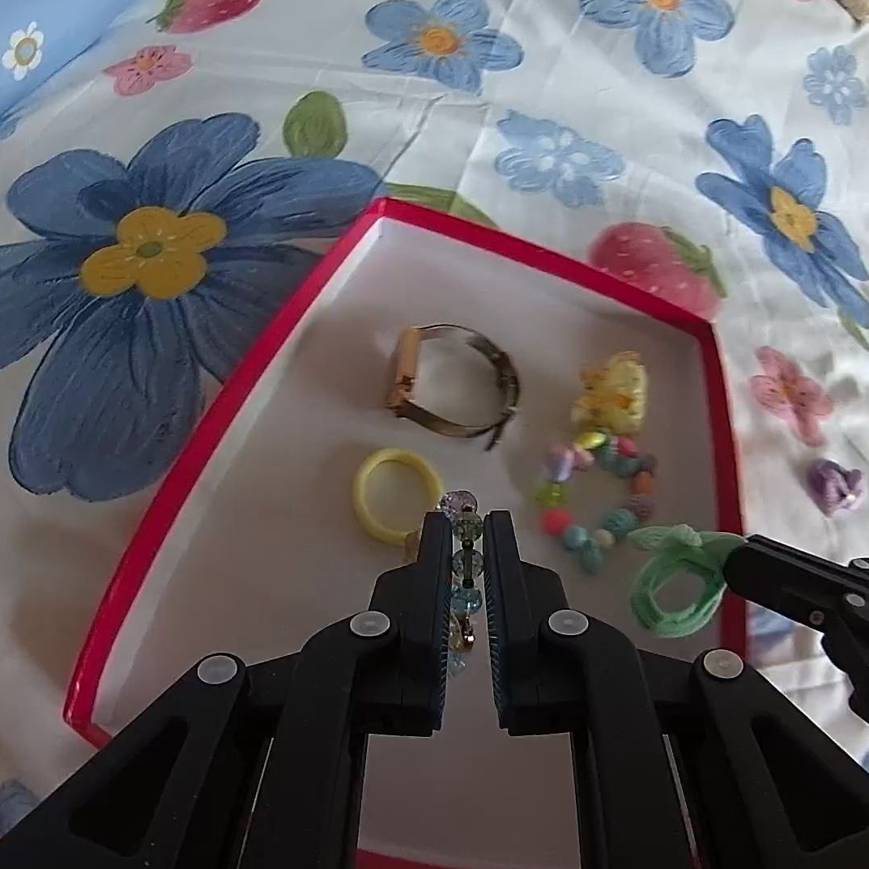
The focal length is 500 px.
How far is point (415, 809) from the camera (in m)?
0.12
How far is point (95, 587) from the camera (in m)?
0.13
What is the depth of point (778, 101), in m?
0.42
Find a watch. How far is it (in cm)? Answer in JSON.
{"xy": [402, 403], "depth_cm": 20.1}
